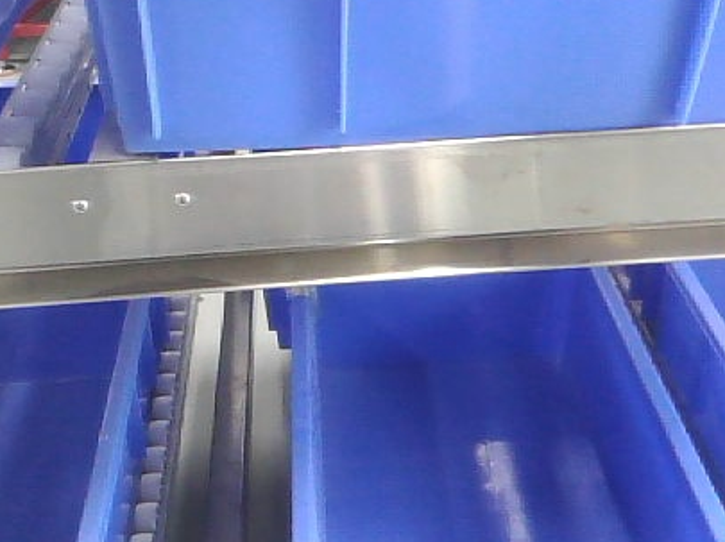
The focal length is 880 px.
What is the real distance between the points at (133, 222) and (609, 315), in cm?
60.2
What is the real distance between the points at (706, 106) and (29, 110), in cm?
43.4
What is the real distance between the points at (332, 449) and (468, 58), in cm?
64.5
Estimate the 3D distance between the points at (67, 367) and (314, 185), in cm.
68.1
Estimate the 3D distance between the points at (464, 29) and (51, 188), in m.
0.241
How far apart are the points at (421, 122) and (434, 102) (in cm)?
1.5
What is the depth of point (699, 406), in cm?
98.6
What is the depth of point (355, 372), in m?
1.091
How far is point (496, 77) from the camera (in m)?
0.476
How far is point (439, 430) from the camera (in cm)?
100.8
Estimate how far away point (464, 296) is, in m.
1.045
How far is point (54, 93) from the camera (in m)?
0.628
